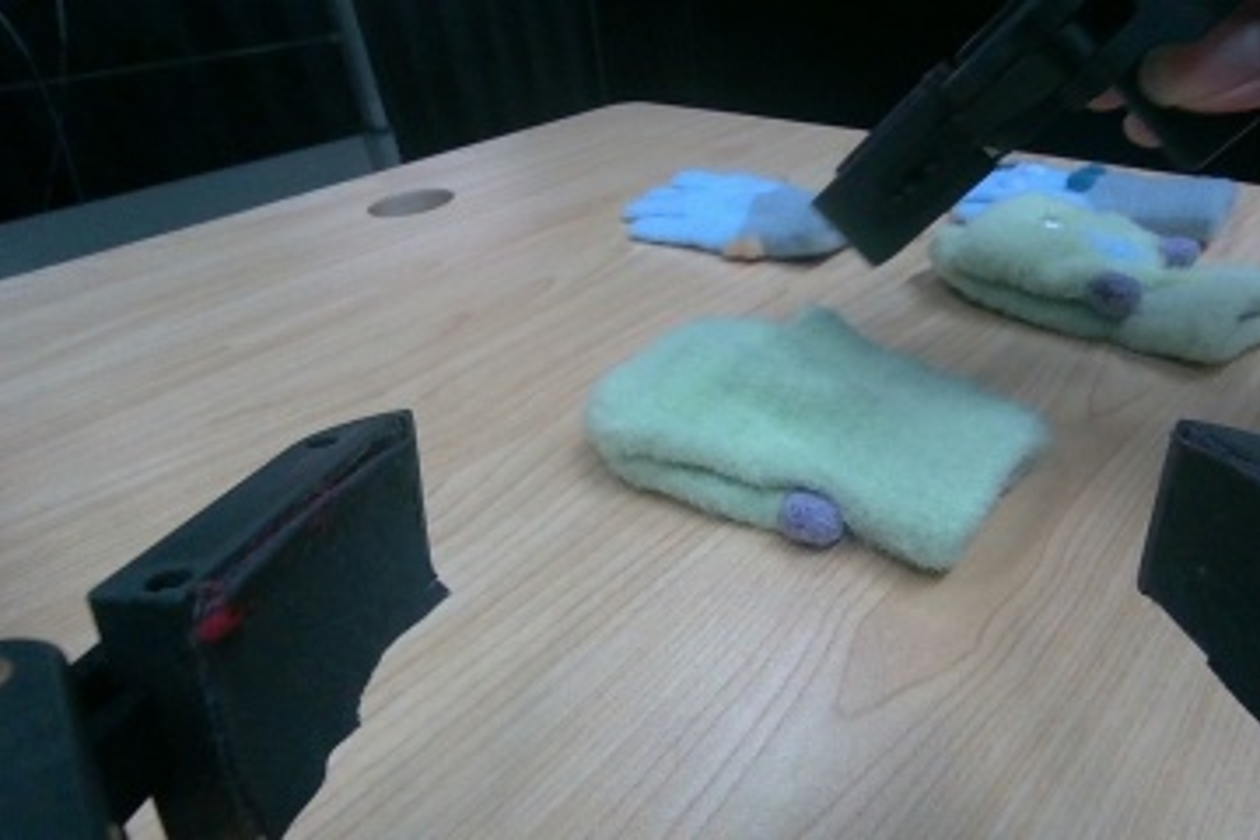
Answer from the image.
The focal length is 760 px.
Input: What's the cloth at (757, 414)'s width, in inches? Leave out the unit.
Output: 4
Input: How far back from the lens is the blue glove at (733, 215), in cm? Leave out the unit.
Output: 36
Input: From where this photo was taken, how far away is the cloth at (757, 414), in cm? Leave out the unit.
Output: 20
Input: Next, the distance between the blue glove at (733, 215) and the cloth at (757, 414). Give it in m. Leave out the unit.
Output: 0.18
